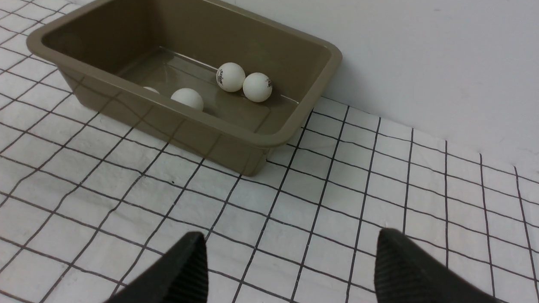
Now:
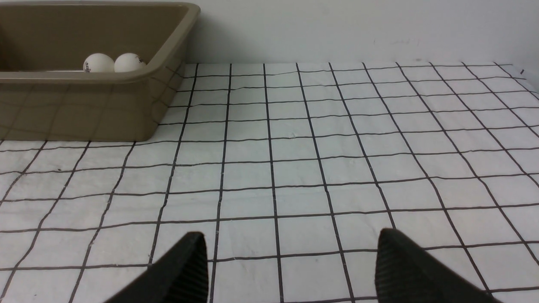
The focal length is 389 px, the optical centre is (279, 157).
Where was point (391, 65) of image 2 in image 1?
[509, 170]
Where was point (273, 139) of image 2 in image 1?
[364, 221]
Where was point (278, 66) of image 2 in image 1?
[394, 126]
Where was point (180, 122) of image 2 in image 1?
[284, 165]
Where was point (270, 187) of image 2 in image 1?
[346, 281]
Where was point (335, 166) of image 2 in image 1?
hidden
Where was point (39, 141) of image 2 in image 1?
[162, 141]
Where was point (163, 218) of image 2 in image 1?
[246, 279]
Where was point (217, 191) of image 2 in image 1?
[298, 265]
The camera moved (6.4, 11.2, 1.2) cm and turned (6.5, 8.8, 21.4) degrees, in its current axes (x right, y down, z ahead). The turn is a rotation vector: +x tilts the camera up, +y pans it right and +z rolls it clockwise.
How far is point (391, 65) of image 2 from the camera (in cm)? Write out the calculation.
Match in image 1: (509, 170)
Lens distortion: small
Without the rotation = (509, 170) rotated by (-6.5, -8.8, -21.4) degrees = (433, 143)
Disparity in y = 143 - 65 = 78 px
Pixels from centre = 143 - 157 = -14 px
Depth = (focal length × move down - pixels from centre × move ahead) / disparity = (389 × 11.2 - (-14) × 1.2) / 78 = (4356.8 - (-16.8)) / 78 = 4373.6 / 78 = 56.1 cm
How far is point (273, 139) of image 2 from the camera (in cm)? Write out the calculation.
Match in image 1: (364, 221)
Lens distortion: small
Without the rotation = (364, 221) rotated by (-6.5, -8.8, -21.4) degrees = (331, 239)
Disparity in y = 239 - 139 = 100 px
Pixels from centre = 239 - 157 = 82 px
Depth = (focal length × move down - pixels from centre × move ahead) / disparity = (389 × 11.2 - 82 × 1.2) / 100 = (4356.8 - 98.4) / 100 = 4258.4 / 100 = 42.6 cm
